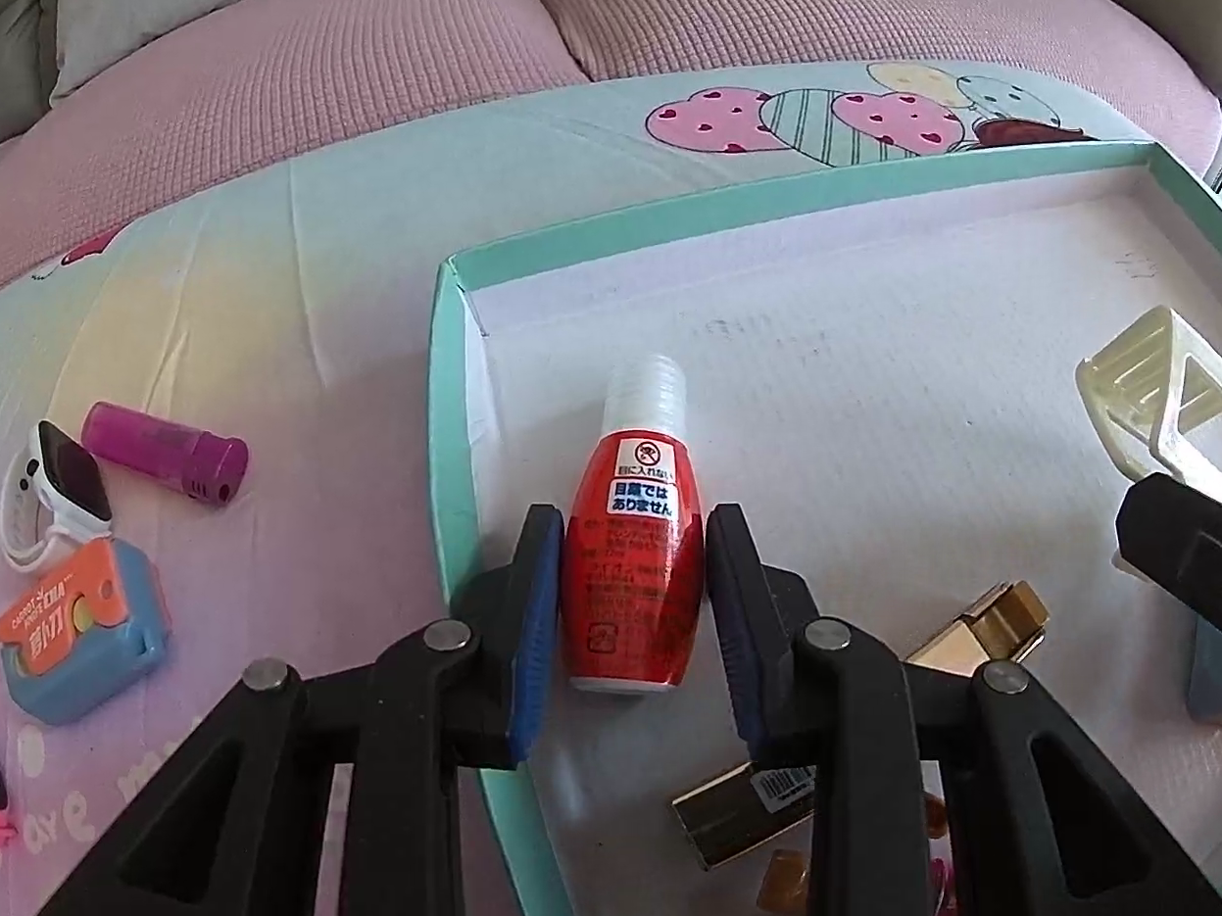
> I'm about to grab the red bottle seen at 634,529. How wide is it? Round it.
Approximately 1 inch.
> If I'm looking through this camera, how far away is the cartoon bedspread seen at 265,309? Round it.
Estimated at 7 inches.
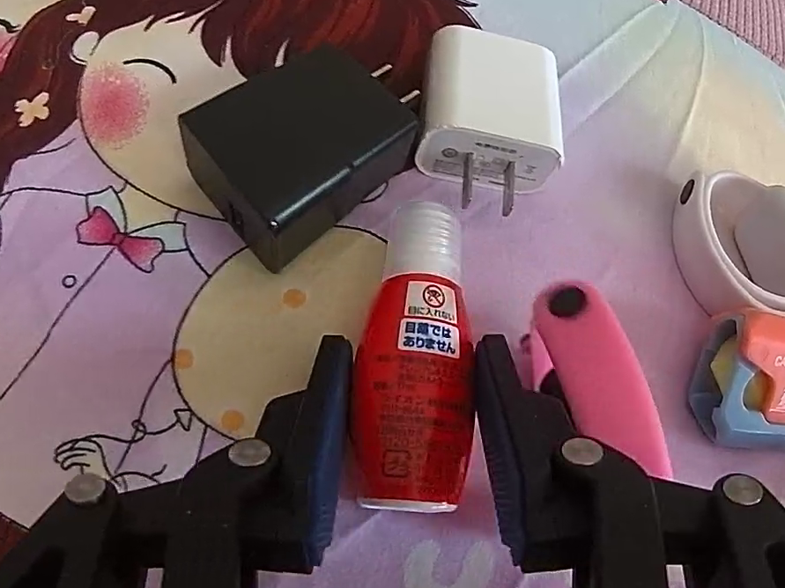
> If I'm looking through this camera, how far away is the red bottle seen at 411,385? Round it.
Estimated at 4 inches.
